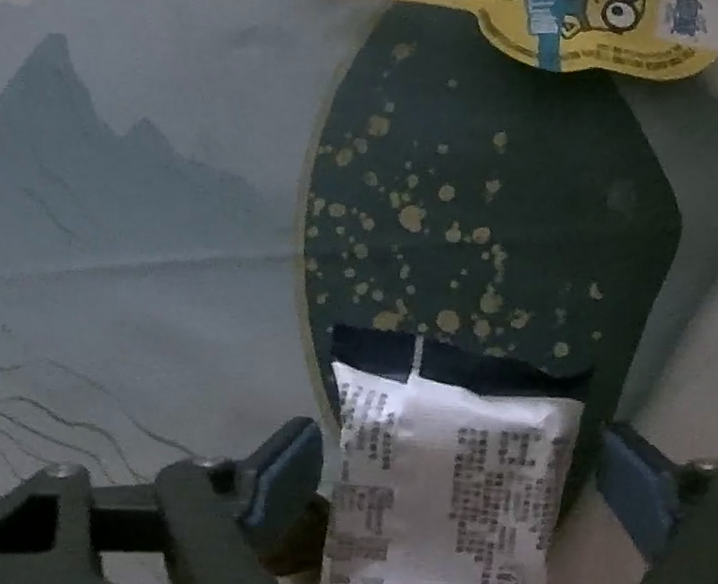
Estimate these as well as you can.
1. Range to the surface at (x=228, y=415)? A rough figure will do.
187mm
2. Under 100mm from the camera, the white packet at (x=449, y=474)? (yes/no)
No
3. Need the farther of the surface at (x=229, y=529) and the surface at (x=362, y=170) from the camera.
The surface at (x=362, y=170)
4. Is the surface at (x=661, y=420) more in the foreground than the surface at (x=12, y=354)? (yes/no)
Yes
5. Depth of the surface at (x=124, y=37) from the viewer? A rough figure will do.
213mm
